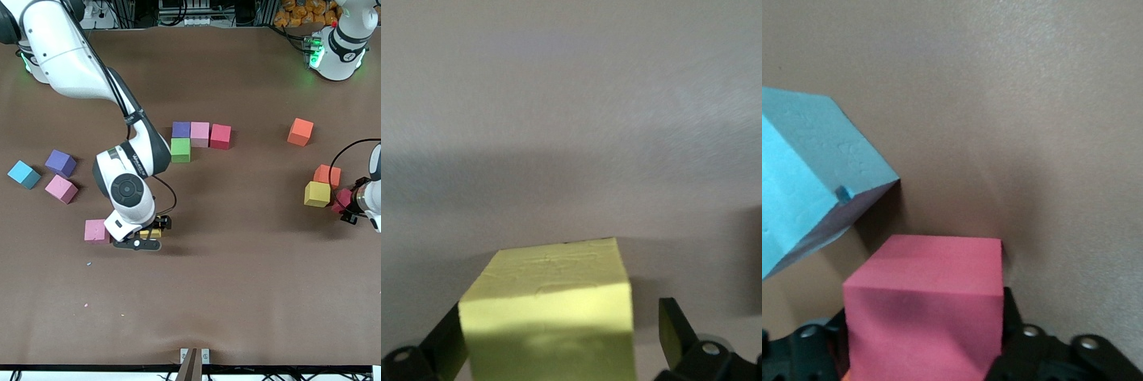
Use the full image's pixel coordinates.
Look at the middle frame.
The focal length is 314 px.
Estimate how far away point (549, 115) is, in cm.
16.2
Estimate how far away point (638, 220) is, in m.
0.171
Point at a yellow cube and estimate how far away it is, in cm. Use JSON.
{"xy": [550, 312], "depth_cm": 11.2}
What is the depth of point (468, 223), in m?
0.168
